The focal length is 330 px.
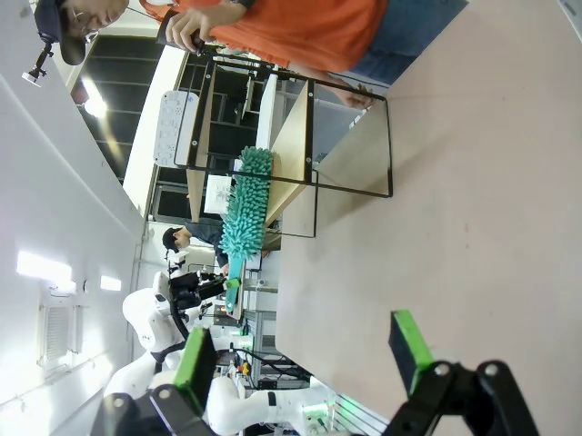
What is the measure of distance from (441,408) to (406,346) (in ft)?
0.105

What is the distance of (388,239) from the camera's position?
1.776 feet

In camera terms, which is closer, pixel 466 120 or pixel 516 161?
pixel 516 161

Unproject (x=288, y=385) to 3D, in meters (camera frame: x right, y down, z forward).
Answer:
(-0.022, 1.239, 2.309)

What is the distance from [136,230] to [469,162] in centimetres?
569.0

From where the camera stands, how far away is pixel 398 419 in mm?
77

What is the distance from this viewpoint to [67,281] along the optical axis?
278.4 cm

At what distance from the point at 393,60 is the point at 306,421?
42.20 inches

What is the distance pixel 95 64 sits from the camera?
197.81 inches

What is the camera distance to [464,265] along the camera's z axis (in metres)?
0.358

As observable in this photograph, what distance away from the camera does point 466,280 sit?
0.350 m

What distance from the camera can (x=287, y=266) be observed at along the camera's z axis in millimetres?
1163

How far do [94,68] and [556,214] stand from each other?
697.4 cm

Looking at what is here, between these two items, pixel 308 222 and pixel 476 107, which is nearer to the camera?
pixel 476 107

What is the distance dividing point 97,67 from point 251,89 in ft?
10.380

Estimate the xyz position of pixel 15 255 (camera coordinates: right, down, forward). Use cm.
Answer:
(-210.3, 23.6, 183.8)

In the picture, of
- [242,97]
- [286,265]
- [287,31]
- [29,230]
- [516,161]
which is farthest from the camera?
[242,97]

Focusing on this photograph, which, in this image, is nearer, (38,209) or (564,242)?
(564,242)

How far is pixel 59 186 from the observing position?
8.143ft

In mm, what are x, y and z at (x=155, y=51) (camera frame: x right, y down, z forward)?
(-2620, -3351, 5326)

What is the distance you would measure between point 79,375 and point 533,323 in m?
4.086

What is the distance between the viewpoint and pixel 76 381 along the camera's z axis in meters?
2.801

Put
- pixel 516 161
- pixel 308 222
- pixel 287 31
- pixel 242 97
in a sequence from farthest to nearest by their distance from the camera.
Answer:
pixel 242 97, pixel 308 222, pixel 287 31, pixel 516 161
